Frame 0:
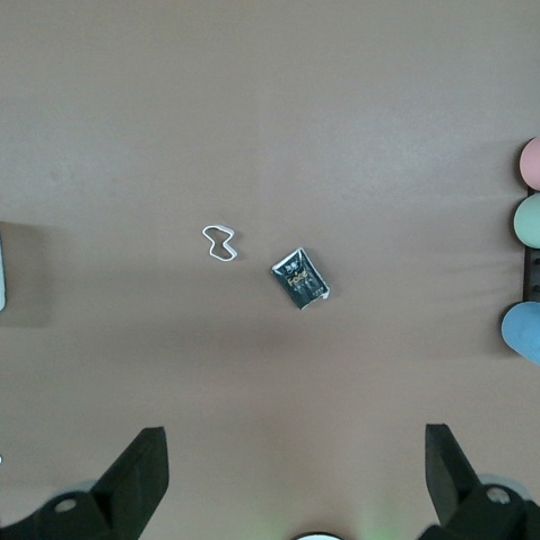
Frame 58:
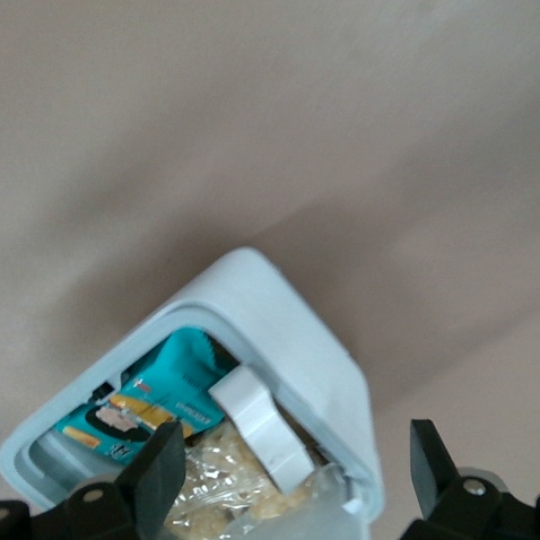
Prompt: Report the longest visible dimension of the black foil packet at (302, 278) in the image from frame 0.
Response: I'd guess 7.6 cm.

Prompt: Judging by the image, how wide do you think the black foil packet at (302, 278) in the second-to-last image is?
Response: Just about 5.3 cm.

